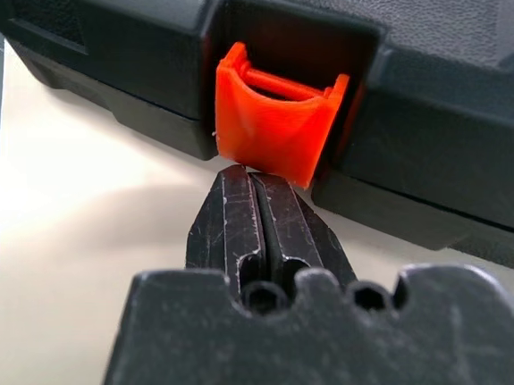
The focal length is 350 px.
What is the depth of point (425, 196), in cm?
7.7
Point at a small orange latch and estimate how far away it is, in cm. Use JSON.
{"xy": [277, 122], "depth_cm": 7.3}
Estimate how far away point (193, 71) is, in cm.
7.8
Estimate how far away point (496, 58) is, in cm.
6.2
